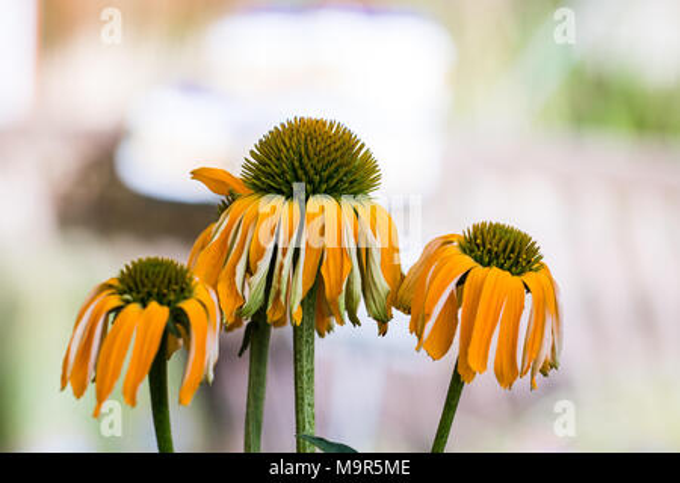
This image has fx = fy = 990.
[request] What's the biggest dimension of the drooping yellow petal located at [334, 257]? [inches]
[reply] approx. 1.4 inches
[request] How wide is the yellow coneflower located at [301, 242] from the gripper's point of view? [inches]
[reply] approx. 2.3 inches
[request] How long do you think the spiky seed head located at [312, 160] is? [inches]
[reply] approx. 1.6 inches
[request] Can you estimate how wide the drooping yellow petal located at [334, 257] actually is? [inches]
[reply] approx. 0.3 inches
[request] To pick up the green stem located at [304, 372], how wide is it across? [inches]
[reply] approx. 0.2 inches
